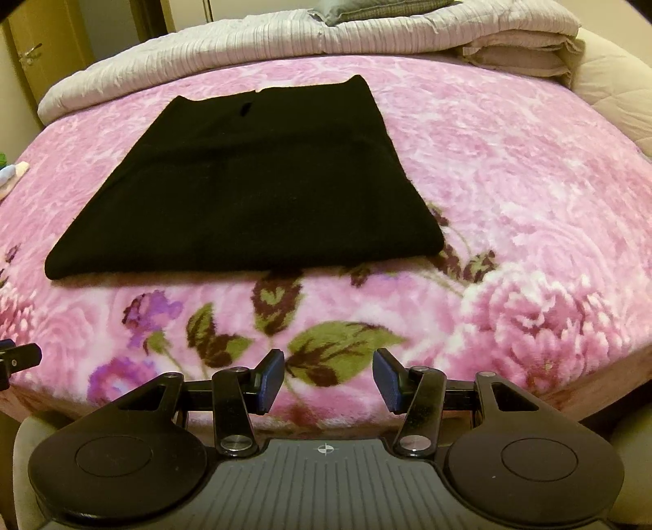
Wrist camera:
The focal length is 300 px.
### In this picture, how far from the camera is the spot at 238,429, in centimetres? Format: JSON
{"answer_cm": 6.4}

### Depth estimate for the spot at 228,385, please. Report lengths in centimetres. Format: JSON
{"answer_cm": 8.5}

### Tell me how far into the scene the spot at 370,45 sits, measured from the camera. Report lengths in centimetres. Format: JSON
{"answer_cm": 63.6}

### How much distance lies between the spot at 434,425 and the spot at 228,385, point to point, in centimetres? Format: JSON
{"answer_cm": 5.9}

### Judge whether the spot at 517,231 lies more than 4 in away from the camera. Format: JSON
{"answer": true}

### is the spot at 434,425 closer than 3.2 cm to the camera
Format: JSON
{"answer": false}

